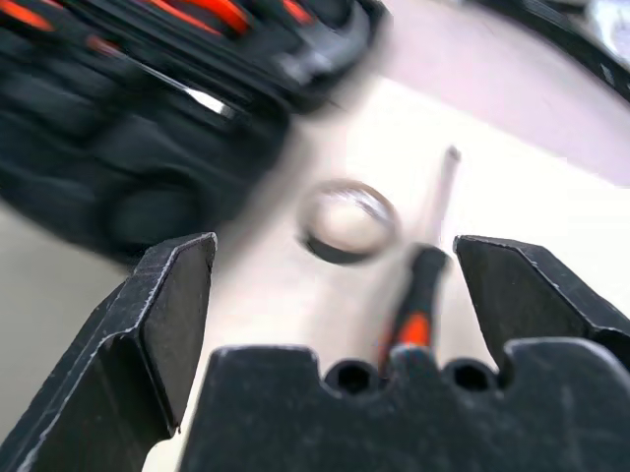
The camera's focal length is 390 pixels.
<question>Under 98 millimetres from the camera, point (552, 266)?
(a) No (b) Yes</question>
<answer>(b) Yes</answer>
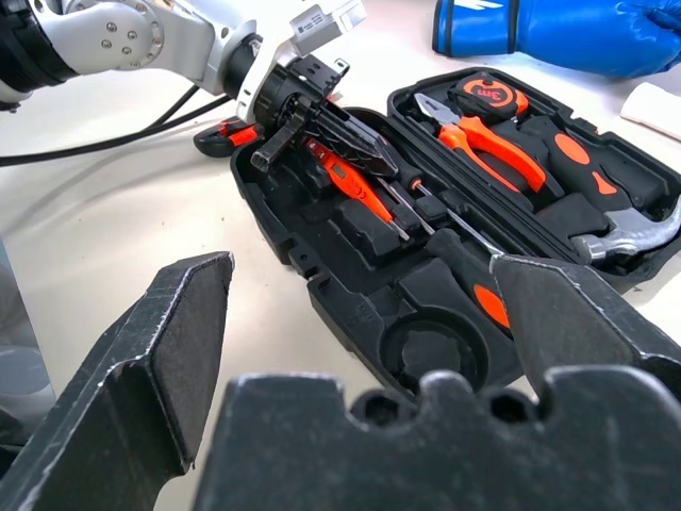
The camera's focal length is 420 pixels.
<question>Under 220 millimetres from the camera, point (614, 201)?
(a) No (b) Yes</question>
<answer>(a) No</answer>
